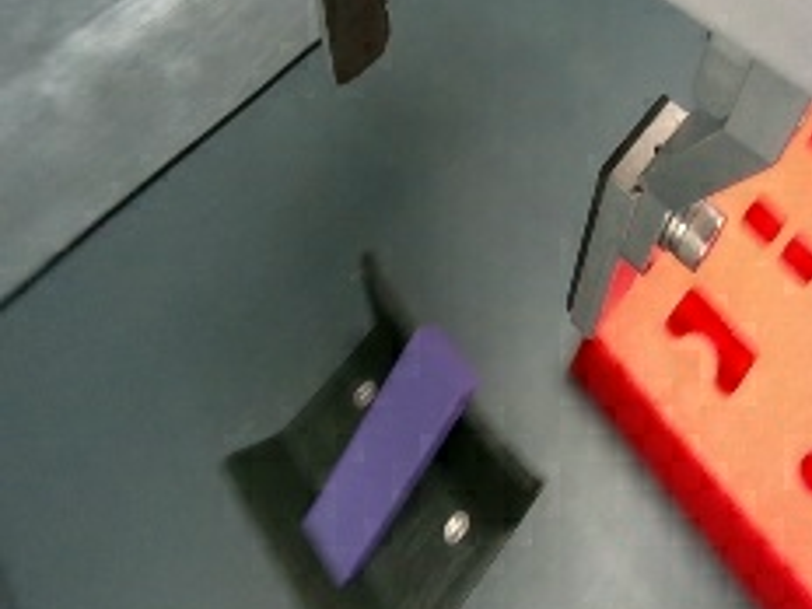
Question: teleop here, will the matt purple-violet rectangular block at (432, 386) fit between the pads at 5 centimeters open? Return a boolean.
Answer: True

